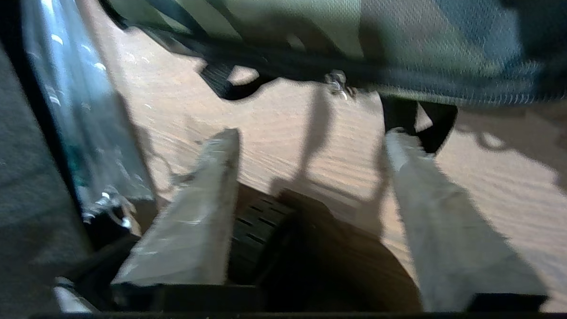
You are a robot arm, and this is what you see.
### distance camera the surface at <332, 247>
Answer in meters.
0.462

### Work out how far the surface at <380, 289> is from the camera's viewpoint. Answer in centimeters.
44.5

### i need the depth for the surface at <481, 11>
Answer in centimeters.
12.4

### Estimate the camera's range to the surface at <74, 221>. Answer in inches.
27.1

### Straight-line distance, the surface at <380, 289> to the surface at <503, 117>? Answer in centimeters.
29.0

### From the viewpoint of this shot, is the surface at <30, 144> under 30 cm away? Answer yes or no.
no

